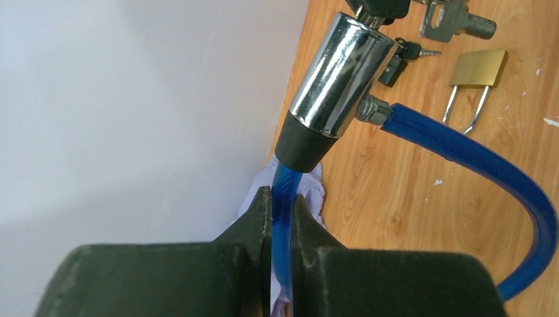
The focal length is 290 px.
Prompt: Suppose the brass padlock at (478, 64) is pushed on its right side, camera view. Does it slide toward the polished chrome cylinder at (356, 51)?
Response: Yes.

Prompt: If a zoomed-in crop is centered on the polished chrome cylinder at (356, 51) and I want it on the brass padlock at (478, 64) instead, which way do I slide the crop, left or right?
Response: Right.

Prompt: When rendering a z-buffer whose values increase with distance from the camera, which has the smaller value, the brass padlock at (478, 64) or the polished chrome cylinder at (356, 51)?
Response: The polished chrome cylinder.

